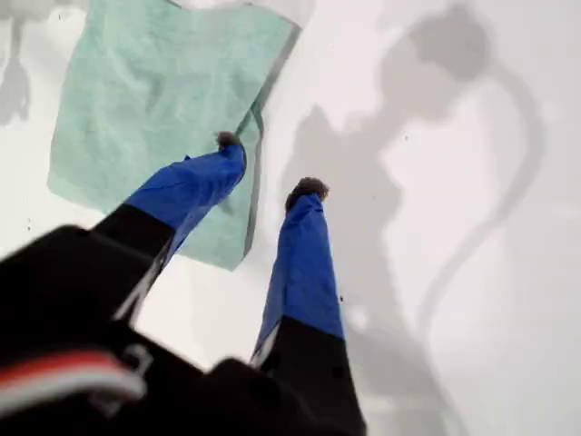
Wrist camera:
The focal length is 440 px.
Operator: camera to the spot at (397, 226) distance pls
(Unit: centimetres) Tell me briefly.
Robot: From the viewpoint of this photo, the spot at (397, 226) is 26.5 cm away.
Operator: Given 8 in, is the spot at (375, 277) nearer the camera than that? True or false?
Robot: false
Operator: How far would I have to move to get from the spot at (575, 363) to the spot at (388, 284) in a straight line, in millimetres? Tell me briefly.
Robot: The spot at (575, 363) and the spot at (388, 284) are 103 mm apart.
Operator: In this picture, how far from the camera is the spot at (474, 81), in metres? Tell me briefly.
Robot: Measured from the camera, the spot at (474, 81) is 0.233 m away.
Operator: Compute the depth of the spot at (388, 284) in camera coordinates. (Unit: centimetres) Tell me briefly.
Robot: The camera sees the spot at (388, 284) at a depth of 27.2 cm.
